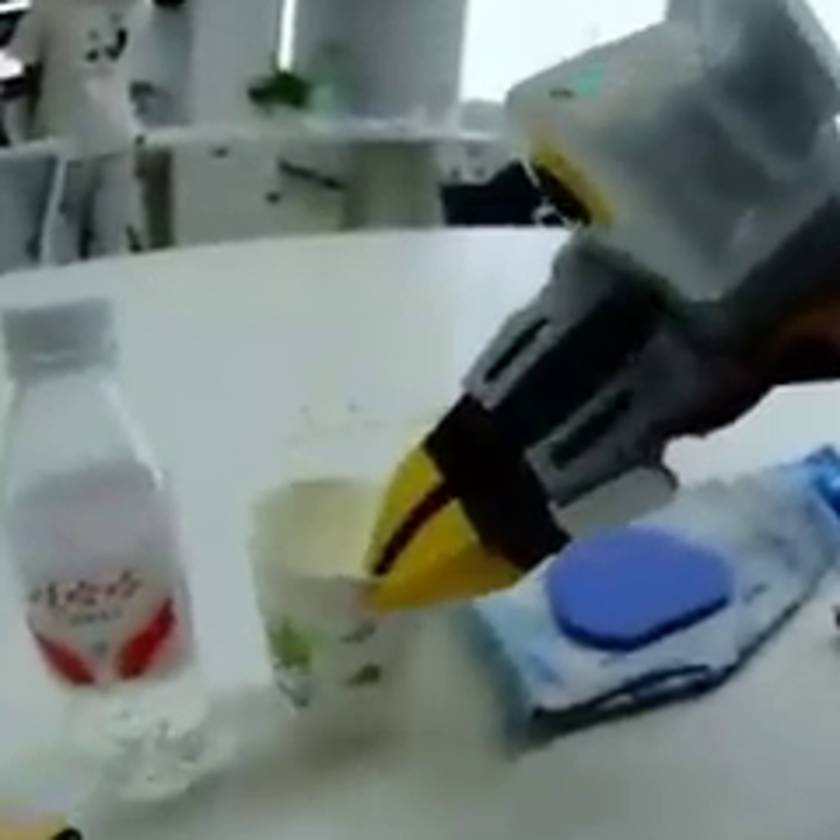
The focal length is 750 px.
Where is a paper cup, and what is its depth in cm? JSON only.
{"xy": [334, 652], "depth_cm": 24.6}
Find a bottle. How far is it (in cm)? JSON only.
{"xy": [85, 505], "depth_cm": 17.6}
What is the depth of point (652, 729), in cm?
29.5
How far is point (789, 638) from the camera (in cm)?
35.1
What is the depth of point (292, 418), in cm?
50.6
